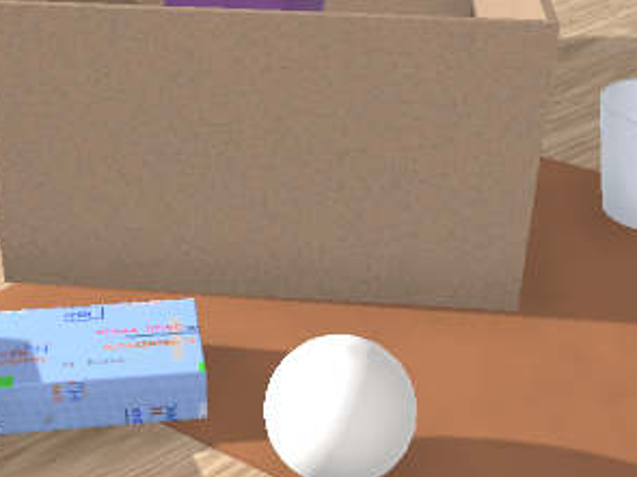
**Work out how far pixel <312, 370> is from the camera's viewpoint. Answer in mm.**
Seen from the camera, pixel <312, 370> lies at a depth of 487mm.

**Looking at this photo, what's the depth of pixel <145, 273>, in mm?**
The picture puts pixel <145, 273> at a depth of 651mm.

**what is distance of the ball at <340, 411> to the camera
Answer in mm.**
The ball at <340, 411> lies at roughly 477mm from the camera.

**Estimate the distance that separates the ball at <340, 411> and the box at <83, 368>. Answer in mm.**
The straight-line distance between the ball at <340, 411> and the box at <83, 368> is 138mm.

